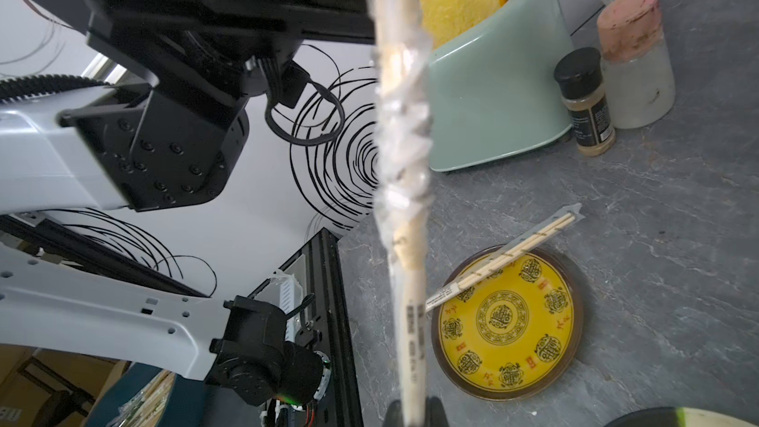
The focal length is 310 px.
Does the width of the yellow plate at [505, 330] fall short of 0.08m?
Nope
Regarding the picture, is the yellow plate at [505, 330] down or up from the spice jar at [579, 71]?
down
